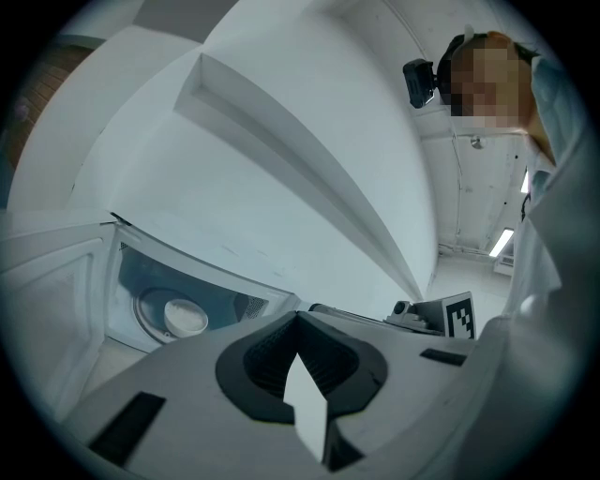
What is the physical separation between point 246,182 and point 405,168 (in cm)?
117.9

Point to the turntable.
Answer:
(146, 302)

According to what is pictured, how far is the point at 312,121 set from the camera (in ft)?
1.32

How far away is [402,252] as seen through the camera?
3.364 feet

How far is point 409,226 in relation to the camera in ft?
3.43

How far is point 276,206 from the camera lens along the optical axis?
21.78 inches

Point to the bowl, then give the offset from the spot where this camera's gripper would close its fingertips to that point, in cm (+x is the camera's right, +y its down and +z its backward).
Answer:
(185, 316), offset (-26.0, 11.6, -12.9)

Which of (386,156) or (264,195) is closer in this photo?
(264,195)

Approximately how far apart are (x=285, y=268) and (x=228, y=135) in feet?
1.89

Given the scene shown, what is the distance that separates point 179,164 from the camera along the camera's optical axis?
1.122 feet

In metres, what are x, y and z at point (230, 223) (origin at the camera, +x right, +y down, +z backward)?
(-0.244, -0.057, -0.467)

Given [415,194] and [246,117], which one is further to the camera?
[415,194]

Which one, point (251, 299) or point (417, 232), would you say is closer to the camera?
point (251, 299)

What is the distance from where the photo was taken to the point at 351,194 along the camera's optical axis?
661 millimetres

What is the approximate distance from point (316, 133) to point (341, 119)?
0.19 m

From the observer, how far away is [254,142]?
459 millimetres

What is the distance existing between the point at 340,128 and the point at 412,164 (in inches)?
40.40

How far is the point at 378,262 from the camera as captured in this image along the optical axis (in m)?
1.12

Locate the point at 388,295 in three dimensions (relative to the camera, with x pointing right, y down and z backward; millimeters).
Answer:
(1057, 667, -1452)
